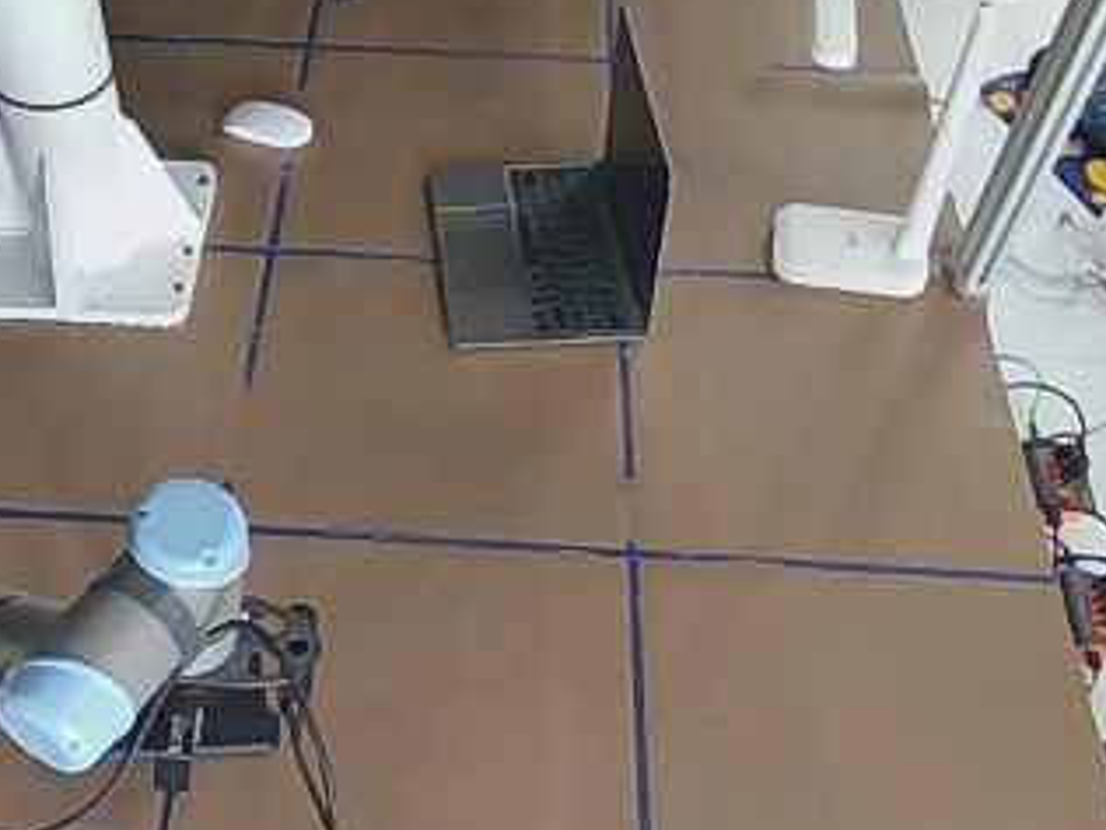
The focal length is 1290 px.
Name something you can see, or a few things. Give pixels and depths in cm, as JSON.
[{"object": "white computer mouse", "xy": [246, 120], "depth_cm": 158.6}, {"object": "orange black adapter box", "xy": [1062, 474], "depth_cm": 137.9}, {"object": "white desk lamp", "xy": [817, 246], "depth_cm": 145.2}]
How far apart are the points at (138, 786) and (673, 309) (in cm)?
77.9
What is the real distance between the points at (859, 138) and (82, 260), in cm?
96.9
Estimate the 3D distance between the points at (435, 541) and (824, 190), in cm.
71.2
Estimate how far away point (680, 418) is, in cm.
133.8
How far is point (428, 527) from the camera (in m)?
1.257
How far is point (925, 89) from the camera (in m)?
1.636
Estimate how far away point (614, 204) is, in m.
1.514
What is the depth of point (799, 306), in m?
1.437
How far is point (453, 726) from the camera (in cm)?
112.9
